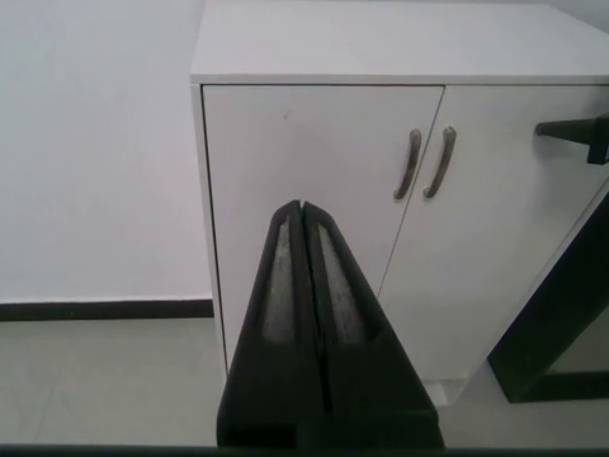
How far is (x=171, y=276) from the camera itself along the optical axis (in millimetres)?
1044

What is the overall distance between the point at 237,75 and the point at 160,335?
2.900ft

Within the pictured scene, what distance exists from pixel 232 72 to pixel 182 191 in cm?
50.5

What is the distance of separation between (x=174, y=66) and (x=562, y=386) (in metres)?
1.140

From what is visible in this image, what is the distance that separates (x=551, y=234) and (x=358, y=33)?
408 mm

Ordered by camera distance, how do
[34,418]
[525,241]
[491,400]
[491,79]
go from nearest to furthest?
1. [491,79]
2. [525,241]
3. [34,418]
4. [491,400]

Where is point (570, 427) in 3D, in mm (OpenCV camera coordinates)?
(645, 486, 1069)

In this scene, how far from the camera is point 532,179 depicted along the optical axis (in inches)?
22.39

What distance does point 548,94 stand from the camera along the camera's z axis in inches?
19.08

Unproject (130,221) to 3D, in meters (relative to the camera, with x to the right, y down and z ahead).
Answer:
(-0.394, -0.016, 0.906)

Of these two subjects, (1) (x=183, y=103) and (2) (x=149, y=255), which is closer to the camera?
(1) (x=183, y=103)

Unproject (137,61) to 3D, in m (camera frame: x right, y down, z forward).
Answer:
(-0.282, -0.281, 0.680)

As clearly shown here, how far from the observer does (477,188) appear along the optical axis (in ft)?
1.858

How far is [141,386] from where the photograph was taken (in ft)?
3.284

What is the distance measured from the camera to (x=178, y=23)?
65.0 centimetres

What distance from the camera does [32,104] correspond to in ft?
2.304

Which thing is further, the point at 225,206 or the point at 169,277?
the point at 169,277

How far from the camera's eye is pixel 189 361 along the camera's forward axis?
3.485 feet

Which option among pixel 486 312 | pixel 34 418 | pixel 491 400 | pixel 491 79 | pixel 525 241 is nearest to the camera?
pixel 491 79

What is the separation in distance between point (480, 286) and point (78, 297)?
953mm

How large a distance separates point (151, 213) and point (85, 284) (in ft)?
1.027

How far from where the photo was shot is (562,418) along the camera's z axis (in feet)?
3.552

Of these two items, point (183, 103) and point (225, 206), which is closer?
point (225, 206)
